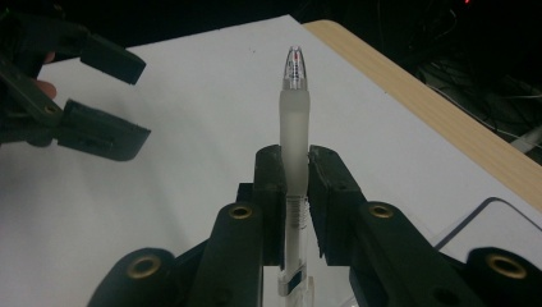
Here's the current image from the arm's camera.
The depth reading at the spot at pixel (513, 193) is 0.255 m.
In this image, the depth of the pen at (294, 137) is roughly 0.088 m.
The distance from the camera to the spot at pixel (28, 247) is 0.180 m.
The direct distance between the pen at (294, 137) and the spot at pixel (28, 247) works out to 0.200 m.
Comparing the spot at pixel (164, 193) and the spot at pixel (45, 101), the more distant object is the spot at pixel (164, 193).
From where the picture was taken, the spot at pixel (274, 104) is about 0.295 m away.
